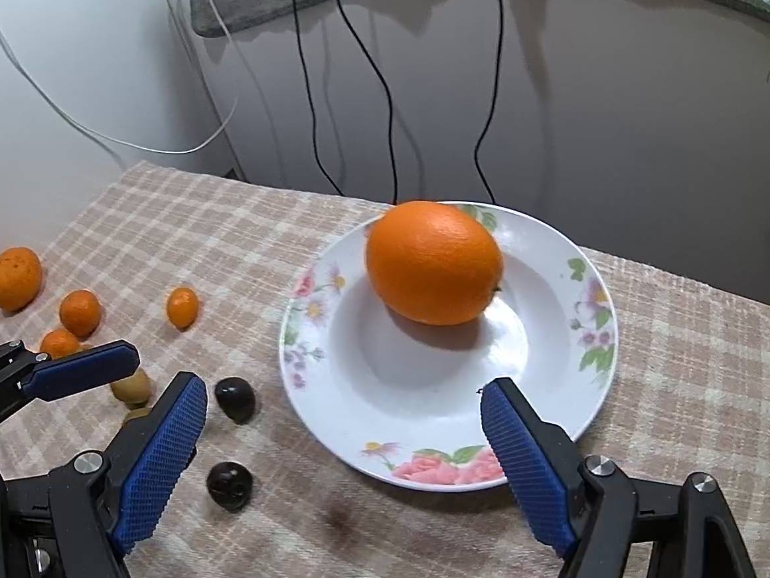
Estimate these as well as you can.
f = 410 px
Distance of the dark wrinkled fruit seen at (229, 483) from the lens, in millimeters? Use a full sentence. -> From the lens, the dark wrinkled fruit seen at (229, 483) is about 177 mm away.
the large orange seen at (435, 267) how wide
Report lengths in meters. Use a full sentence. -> The large orange seen at (435, 267) is approximately 0.073 m in width.
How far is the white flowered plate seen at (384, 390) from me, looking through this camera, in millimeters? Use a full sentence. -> The white flowered plate seen at (384, 390) is at a depth of 210 mm.
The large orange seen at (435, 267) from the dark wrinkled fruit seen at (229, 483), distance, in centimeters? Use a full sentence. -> The distance separating the large orange seen at (435, 267) and the dark wrinkled fruit seen at (229, 483) is roughly 14.7 cm.
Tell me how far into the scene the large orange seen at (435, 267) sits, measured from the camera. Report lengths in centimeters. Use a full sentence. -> The large orange seen at (435, 267) appears at a camera distance of 19.2 cm.
